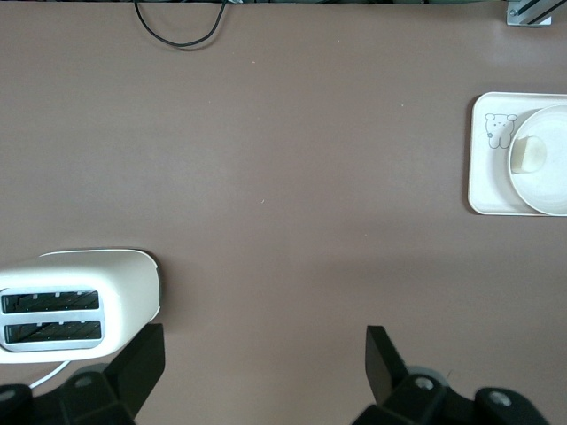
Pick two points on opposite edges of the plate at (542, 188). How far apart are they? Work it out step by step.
Real size ≈ 18.1 cm
Opposite edges: (537, 112), (537, 210)
Size in pixels = 210 - 112 = 98 px
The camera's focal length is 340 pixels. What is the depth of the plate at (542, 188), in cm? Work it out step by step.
Distance from the camera = focal length × real size / size in pixels = 340 × 18.1 / 98 = 62.8 cm
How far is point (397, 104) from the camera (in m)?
0.620
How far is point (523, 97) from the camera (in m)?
0.623
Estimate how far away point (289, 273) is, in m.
0.631
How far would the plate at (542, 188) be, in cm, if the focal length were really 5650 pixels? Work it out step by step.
Distance from the camera = focal length × real size / size in pixels = 5650 × 18.1 / 98 = 1043.5 cm
